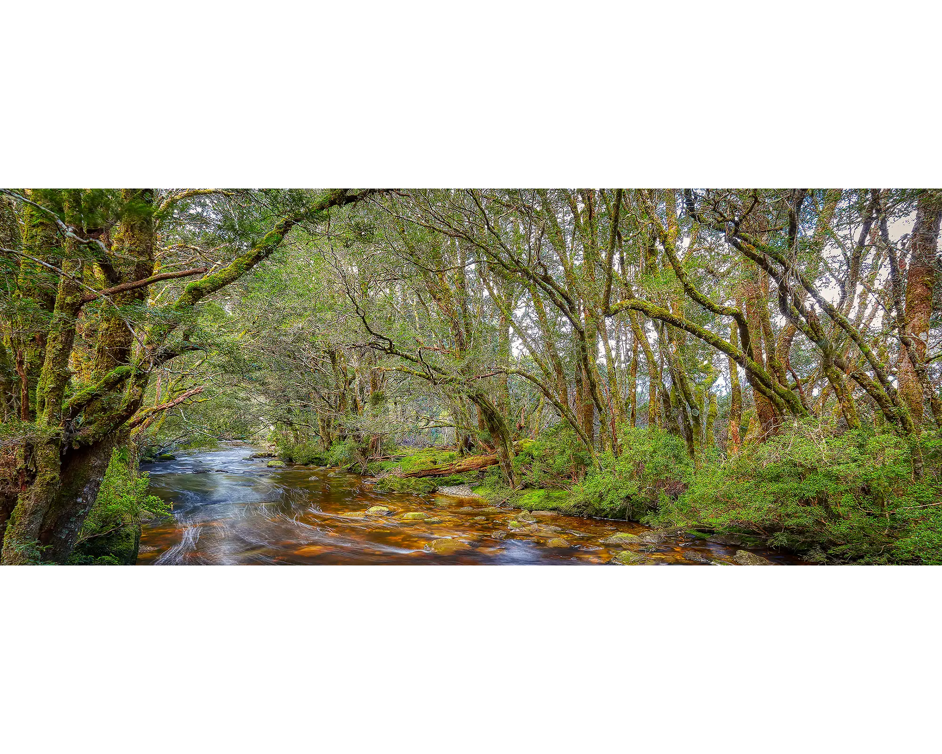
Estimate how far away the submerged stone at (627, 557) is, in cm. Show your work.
Edge pixels: (614, 555), (646, 561)
Physical size ≈ 34.9 cm
Size in pixels = sqrt((646 - 614)^2 + (561 - 555)^2) = 33 px
Focal length ≈ 380 px
Depth = focal length * physical size / size in pixels = 380 * 34.9 / 33 = 401.9 cm
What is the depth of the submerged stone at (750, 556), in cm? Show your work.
Edge pixels: (736, 552), (771, 564)
Physical size ≈ 37.9 cm
Size in pixels = sqrt((771 - 736)^2 + (564 - 552)^2) = 37 px
Depth = focal length * physical size / size in pixels = 380 * 37.9 / 37 = 389.2 cm
